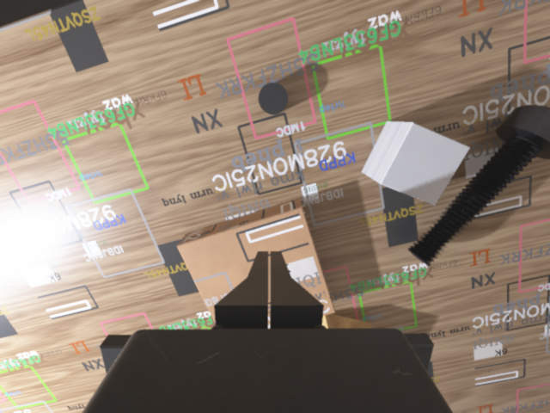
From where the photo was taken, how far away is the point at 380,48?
17.5 centimetres

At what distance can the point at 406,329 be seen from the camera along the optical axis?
247mm

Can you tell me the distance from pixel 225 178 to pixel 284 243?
67 mm

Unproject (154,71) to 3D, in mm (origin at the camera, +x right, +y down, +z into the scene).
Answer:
(-82, -91, 180)

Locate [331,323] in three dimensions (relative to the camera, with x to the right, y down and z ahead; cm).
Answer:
(4.9, 10.1, 23.0)

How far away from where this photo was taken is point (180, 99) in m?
0.18

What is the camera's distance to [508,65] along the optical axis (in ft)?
0.58

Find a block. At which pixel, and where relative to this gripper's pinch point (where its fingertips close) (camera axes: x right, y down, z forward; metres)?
[414,160], offset (0.087, -0.058, -0.005)

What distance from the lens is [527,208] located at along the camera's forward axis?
8.25 inches

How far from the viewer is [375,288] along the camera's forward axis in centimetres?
23.4

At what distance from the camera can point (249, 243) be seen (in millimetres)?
195

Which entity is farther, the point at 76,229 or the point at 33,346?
the point at 33,346

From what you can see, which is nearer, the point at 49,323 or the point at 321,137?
the point at 321,137

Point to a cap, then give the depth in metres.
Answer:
(272, 98), 0.171 metres

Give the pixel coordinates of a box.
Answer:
(239, 244)

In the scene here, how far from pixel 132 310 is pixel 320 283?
172 mm

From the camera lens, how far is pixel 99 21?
17.1cm

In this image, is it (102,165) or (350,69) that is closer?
(350,69)

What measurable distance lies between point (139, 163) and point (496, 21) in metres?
0.26

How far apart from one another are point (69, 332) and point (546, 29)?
44.3 centimetres

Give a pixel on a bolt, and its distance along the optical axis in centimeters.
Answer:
(493, 176), 17.6 centimeters
